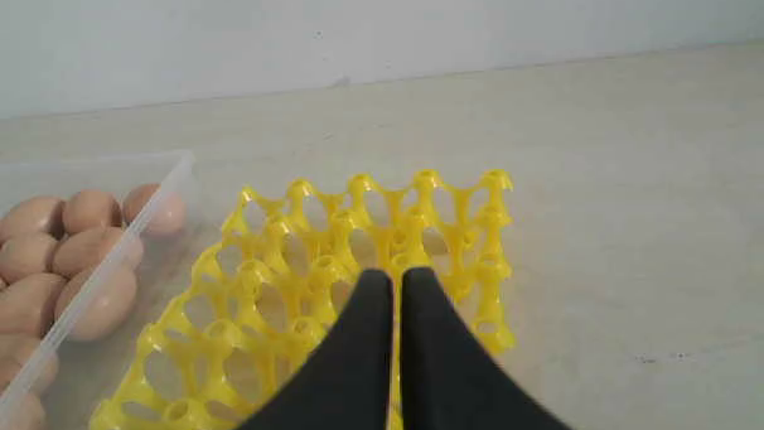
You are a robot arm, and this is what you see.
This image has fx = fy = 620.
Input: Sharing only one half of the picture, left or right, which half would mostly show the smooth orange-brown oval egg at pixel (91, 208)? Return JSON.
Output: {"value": "left"}
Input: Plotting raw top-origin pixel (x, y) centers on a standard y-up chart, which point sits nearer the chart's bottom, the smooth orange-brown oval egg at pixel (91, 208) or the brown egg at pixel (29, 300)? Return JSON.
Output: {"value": "the smooth orange-brown oval egg"}
